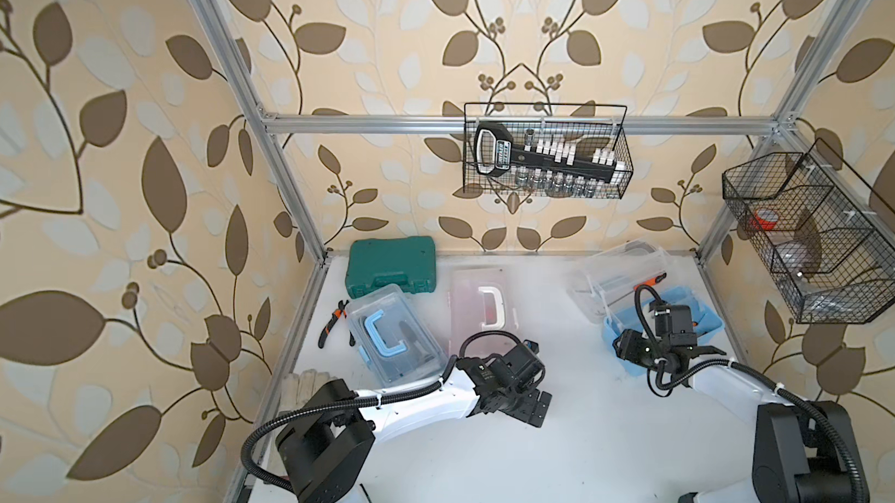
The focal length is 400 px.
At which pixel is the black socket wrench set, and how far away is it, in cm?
(541, 165), 86.1 cm
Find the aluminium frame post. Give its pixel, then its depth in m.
(242, 78), 0.852 m
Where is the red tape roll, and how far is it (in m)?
(763, 218), 0.819 m
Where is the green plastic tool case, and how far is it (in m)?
(407, 262), 1.177 m
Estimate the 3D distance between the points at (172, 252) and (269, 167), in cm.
39.1
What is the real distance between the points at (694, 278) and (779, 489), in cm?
83.0
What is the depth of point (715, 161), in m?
1.025
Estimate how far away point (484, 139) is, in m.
0.857
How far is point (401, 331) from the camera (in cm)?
97.1
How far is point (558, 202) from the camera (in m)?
1.124
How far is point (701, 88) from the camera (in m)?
0.877
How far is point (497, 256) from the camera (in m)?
1.248
